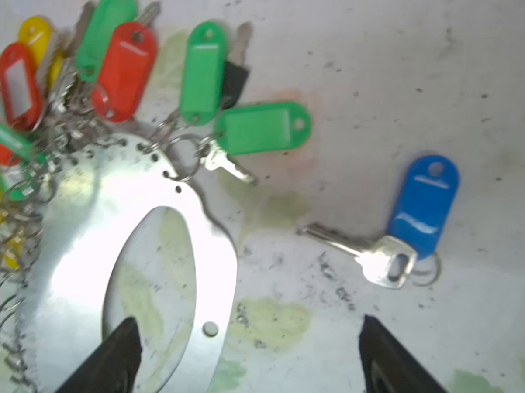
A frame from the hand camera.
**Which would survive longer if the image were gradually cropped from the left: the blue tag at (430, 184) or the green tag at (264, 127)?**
the blue tag

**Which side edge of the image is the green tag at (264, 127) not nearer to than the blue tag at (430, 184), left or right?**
right

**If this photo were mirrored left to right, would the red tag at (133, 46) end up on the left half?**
no

